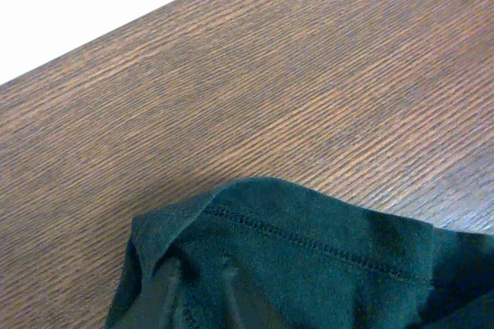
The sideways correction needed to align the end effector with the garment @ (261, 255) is 2.3 centimeters to the right.
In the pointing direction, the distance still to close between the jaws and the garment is 1.9 centimeters.
